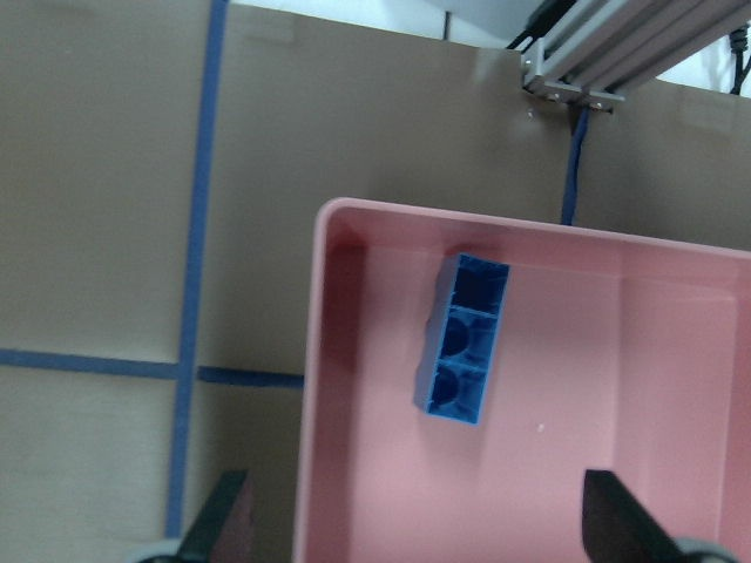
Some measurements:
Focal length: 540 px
To line the gripper up with the blue block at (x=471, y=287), it should move 0.043 meters to the right and 0.035 meters up.
The distance between the lens and the blue block is 0.333 meters.
